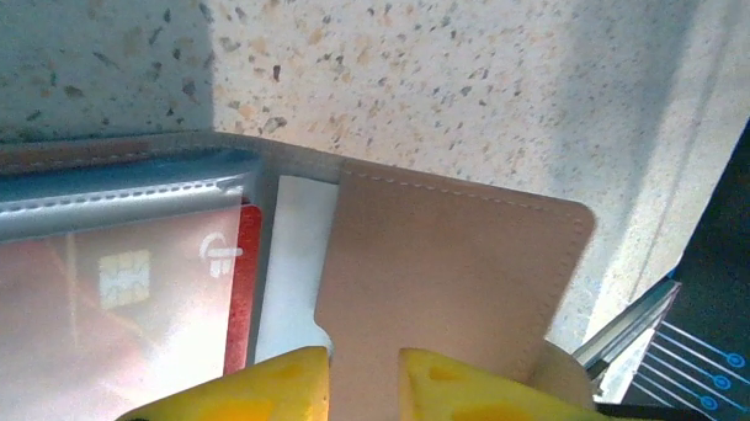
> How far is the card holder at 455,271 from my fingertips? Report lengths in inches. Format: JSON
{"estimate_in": 1.3}
